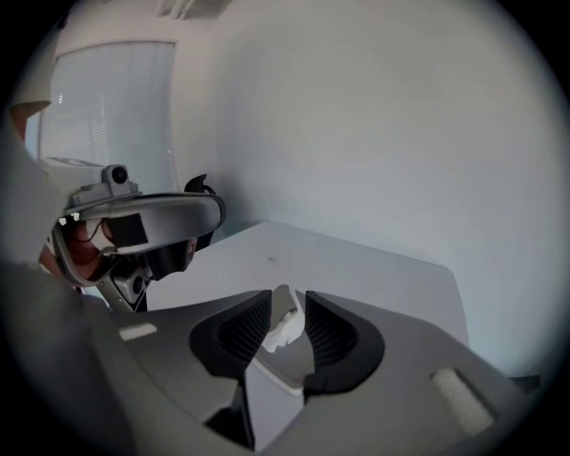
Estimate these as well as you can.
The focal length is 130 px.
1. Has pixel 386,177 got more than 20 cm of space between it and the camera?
yes
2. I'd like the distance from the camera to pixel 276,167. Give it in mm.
598 mm
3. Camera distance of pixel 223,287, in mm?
339 mm
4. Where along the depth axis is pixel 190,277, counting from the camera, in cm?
36.5 cm
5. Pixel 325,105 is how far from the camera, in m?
0.361 m
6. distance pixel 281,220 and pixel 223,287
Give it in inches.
17.5 in
